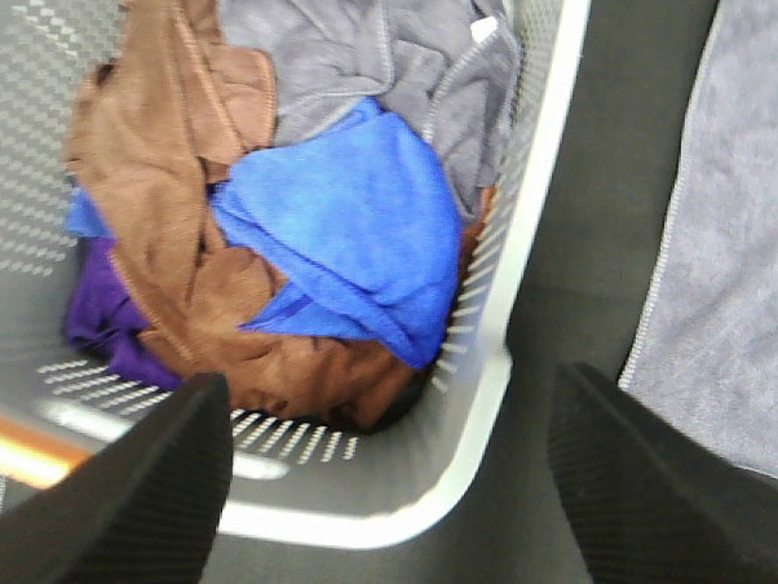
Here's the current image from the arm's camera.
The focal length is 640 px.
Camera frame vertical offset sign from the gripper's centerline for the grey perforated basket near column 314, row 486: Down
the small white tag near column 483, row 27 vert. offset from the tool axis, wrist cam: 58 mm up
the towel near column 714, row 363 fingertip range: 380 mm
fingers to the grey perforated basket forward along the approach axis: 119 mm
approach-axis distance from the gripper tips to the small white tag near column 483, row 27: 324 mm
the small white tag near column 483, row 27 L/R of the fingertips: Right
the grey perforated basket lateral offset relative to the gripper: 28 mm to the left
